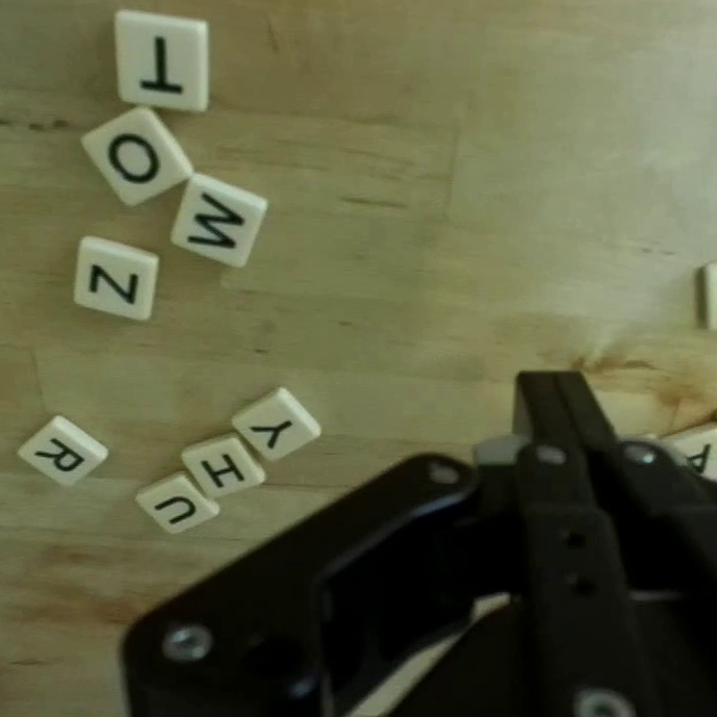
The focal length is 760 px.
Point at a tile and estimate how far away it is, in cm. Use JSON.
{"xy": [136, 153], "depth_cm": 17.4}
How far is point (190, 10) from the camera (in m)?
0.161
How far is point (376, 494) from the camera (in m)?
0.114
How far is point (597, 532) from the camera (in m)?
0.099
